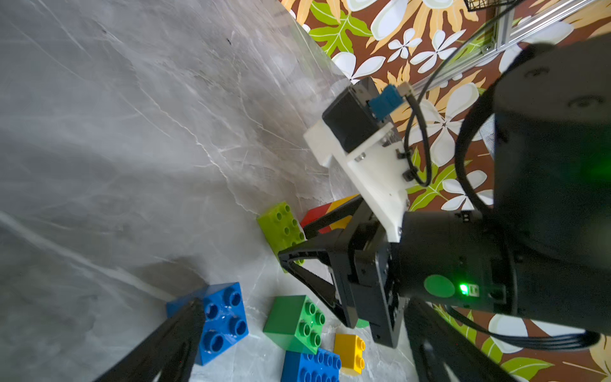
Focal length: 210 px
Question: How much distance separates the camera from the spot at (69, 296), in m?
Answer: 0.110 metres

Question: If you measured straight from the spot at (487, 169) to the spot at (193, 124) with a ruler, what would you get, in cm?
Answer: 78.4 centimetres

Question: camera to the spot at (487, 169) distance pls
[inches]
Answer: 25.1 inches

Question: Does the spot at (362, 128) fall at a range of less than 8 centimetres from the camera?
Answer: No

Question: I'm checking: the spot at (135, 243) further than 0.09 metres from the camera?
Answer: Yes

